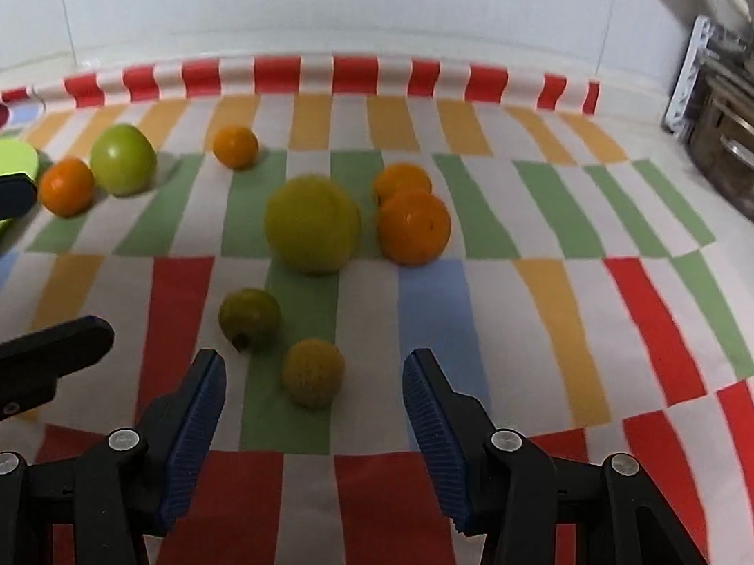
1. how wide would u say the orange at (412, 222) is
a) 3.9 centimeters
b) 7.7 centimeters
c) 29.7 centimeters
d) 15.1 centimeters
a
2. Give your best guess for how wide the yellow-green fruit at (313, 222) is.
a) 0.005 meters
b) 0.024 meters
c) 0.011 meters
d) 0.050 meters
d
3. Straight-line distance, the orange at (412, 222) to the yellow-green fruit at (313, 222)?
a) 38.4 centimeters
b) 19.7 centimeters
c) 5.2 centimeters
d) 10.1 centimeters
c
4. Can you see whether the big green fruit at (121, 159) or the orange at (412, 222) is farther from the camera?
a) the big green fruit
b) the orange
a
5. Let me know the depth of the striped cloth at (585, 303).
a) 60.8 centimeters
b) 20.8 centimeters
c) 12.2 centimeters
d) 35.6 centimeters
b
